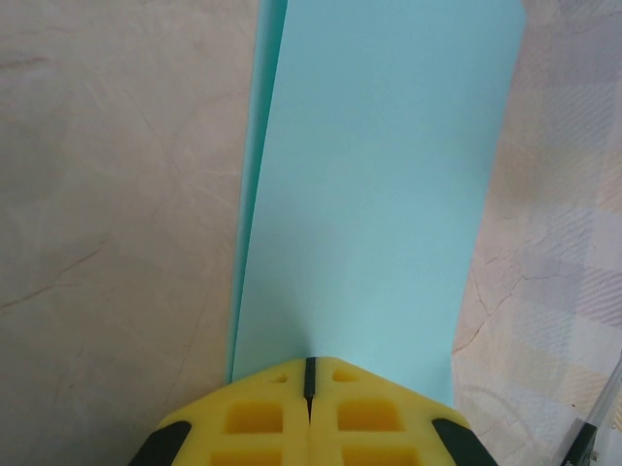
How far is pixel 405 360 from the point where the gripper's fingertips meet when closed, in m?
0.03

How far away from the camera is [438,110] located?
94mm

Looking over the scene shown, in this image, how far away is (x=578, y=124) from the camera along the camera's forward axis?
0.17 m

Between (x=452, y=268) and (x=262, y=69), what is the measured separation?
82 mm

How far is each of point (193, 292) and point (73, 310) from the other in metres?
0.02

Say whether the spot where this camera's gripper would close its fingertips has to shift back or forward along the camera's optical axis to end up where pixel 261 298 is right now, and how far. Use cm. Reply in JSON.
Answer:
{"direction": "back", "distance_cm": 2.3}

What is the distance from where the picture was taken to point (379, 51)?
76 millimetres

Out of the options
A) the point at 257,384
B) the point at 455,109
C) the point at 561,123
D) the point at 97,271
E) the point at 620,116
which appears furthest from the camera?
the point at 620,116

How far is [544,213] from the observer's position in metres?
0.16

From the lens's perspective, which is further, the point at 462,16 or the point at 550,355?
the point at 550,355

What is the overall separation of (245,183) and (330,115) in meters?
0.02

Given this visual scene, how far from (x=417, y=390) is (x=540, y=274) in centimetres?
9.5

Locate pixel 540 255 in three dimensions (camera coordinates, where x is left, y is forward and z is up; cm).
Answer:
(-10.3, 16.5, -0.9)

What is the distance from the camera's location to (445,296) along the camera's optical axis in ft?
0.38

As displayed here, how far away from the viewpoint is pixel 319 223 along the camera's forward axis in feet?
0.25

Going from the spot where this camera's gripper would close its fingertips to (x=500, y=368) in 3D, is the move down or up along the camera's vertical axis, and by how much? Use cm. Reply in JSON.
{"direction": "down", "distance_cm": 2.2}

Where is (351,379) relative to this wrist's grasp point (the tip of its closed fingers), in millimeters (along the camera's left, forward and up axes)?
(-8, -16, 6)

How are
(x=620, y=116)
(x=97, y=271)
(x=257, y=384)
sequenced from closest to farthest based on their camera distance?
1. (x=97, y=271)
2. (x=257, y=384)
3. (x=620, y=116)

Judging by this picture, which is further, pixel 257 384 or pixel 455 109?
pixel 455 109

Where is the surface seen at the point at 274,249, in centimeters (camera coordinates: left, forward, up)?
(0.6, 6.9, -0.3)

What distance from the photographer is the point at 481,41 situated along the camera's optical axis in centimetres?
10.0

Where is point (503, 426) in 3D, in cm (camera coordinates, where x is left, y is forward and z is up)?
(-9.7, 18.5, -9.4)

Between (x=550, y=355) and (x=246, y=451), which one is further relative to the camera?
(x=550, y=355)

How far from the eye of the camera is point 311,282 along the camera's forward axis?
76 mm

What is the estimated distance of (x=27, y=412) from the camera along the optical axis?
0.05m

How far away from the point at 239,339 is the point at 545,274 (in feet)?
0.54
